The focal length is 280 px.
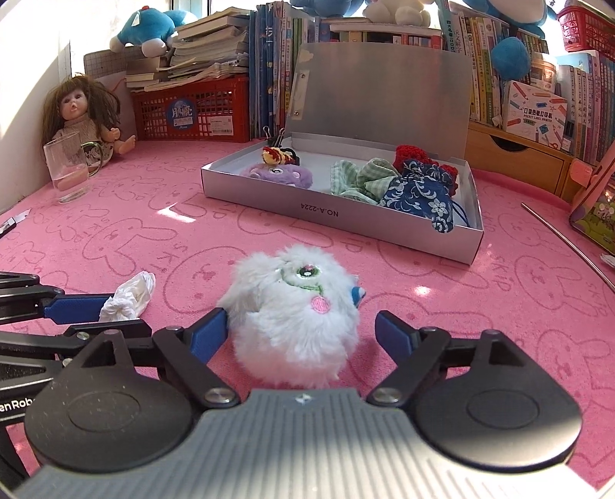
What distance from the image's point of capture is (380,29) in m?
0.386

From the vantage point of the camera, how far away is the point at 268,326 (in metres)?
0.112

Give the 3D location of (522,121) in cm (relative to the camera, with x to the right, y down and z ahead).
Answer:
(36.8, -20.7, 34.4)

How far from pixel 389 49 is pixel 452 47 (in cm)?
12.0

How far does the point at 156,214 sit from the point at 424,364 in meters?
0.309

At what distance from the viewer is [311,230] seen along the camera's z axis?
0.264m

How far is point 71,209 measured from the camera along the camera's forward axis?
0.319 m

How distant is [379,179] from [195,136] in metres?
0.494

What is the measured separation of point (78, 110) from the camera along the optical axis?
1.332ft

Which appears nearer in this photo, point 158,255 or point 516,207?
point 158,255

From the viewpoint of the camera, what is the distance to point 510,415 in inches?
1.59

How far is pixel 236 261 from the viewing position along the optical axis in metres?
0.225

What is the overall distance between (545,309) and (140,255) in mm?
357

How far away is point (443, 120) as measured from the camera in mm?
382

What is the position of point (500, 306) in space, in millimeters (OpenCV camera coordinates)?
(152, 48, 179)

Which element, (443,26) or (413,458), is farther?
(443,26)

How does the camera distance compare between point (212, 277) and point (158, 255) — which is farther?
point (158, 255)
